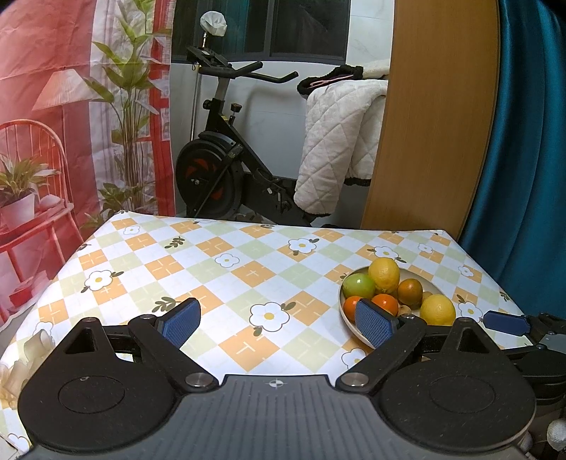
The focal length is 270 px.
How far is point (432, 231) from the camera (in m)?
0.651
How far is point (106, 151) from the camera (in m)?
0.787
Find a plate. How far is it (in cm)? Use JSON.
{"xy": [427, 286], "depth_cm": 40.2}
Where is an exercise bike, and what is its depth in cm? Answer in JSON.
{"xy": [213, 179], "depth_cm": 130.5}
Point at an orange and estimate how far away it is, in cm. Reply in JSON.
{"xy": [392, 304], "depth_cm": 34.3}
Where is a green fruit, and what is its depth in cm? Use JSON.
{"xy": [360, 285], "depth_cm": 37.2}
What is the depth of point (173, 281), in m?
0.404
